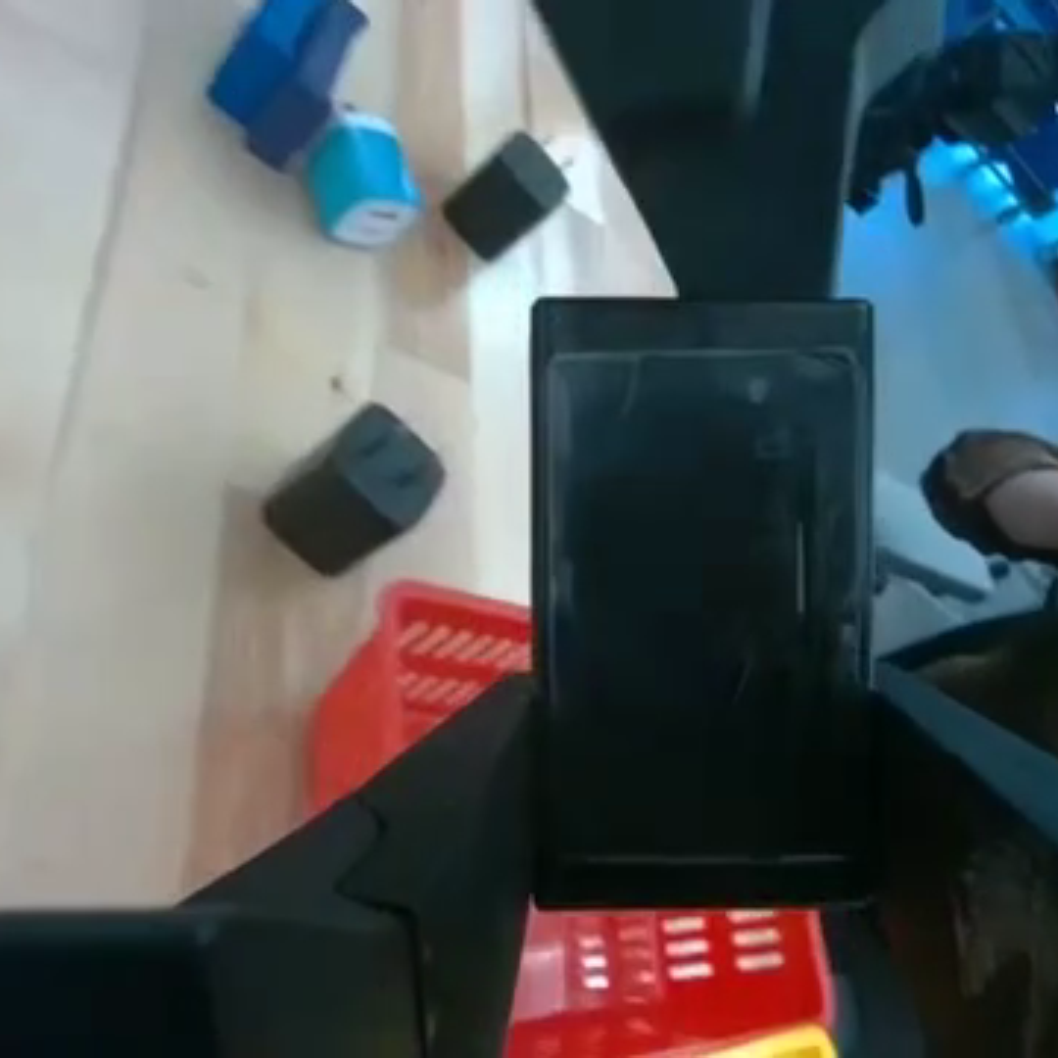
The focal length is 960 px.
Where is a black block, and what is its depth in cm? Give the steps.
Position in the image: (357, 495)
Edge pixels: (292, 549), (418, 439)
Size in the image = sqrt((418 - 292)^2 + (549 - 439)^2) = 167 px
Physical size ≈ 4.8 cm
Depth = focal length * physical size / size in the image = 960 * 4.8 / 167 = 27.6 cm
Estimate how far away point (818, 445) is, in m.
0.095
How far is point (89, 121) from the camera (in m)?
0.283
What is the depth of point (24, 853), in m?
0.201
